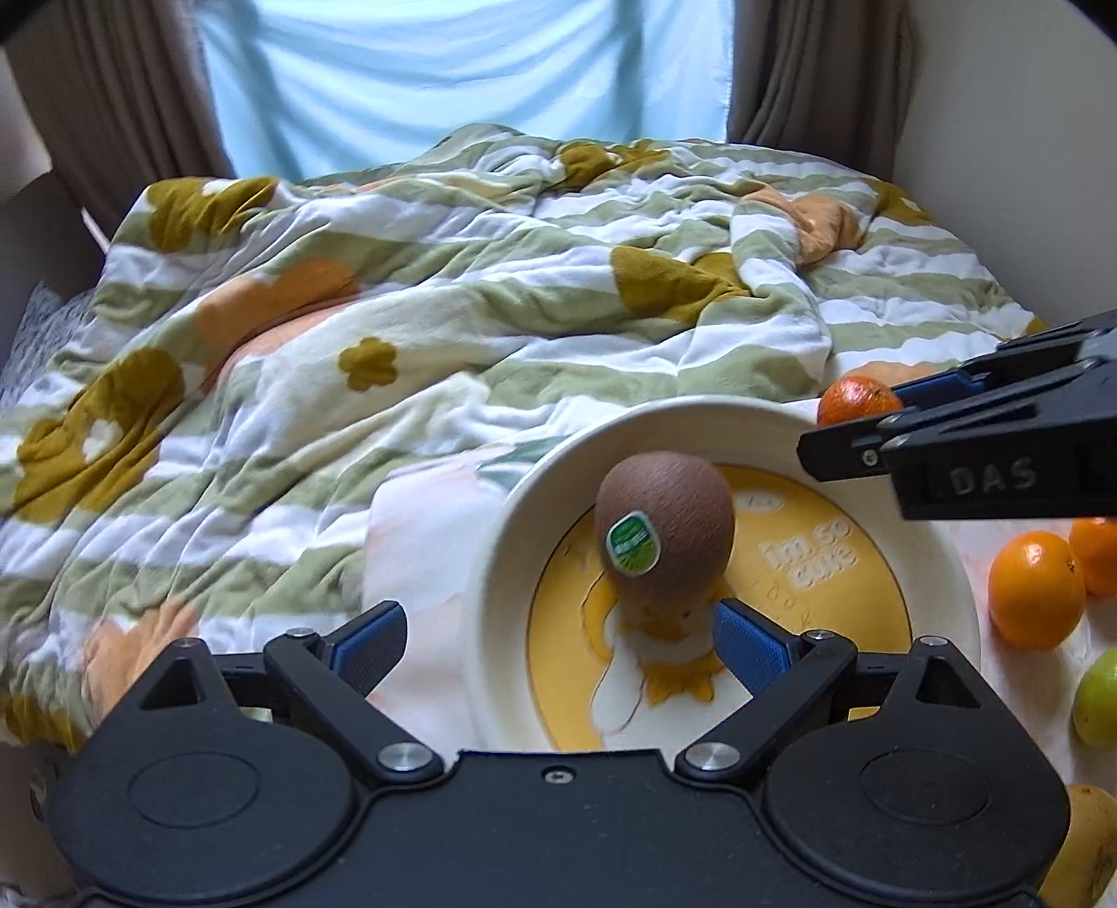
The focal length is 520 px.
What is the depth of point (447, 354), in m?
0.543
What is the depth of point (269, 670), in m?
0.083
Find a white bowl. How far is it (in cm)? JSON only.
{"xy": [723, 430], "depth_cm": 22.0}
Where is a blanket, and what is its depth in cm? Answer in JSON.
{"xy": [280, 348], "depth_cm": 53.3}
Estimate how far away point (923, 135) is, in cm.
79.8
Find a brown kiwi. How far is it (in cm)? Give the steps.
Location: (681, 493)
Endpoints: (656, 452), (678, 618)
Size in pixels = sqrt((678 - 656)^2 + (618 - 452)^2) = 167 px
True size: about 6.1 cm
Distance = focal length * true size / size in pixels = 520 * 6.1 / 167 = 19.0 cm
